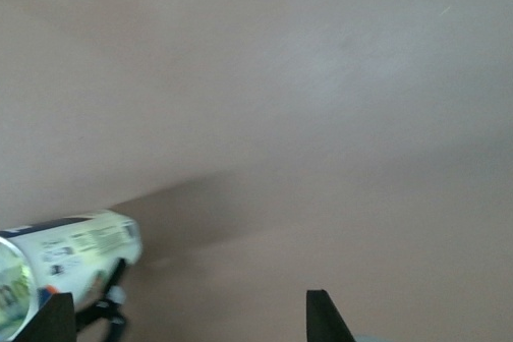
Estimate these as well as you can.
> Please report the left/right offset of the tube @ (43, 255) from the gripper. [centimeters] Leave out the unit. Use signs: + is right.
-10.3
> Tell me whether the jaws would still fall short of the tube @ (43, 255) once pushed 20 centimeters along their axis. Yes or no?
no
